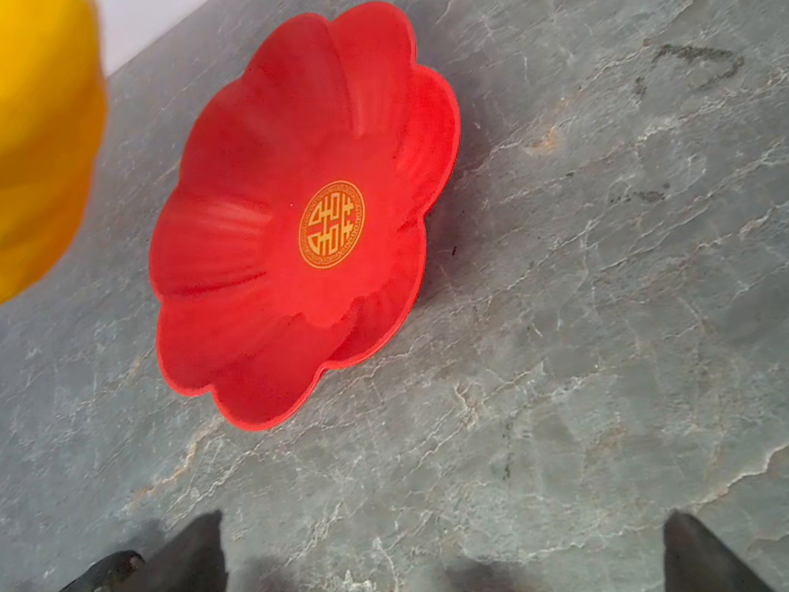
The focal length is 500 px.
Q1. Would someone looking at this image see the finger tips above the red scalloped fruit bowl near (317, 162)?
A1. No.

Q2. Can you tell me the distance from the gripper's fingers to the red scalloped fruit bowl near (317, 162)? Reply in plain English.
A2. The separation between the fingertips and the red scalloped fruit bowl measures 0.314 metres.

